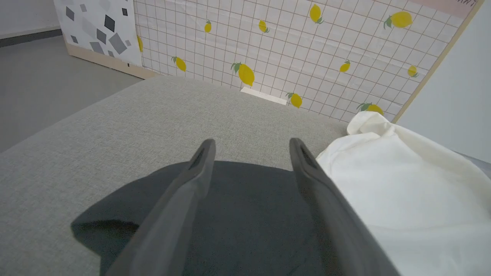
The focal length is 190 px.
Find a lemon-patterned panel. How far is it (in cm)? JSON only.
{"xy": [268, 46], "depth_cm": 74.3}
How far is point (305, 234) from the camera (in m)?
0.16
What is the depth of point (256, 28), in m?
0.72
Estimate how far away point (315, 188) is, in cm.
7.8
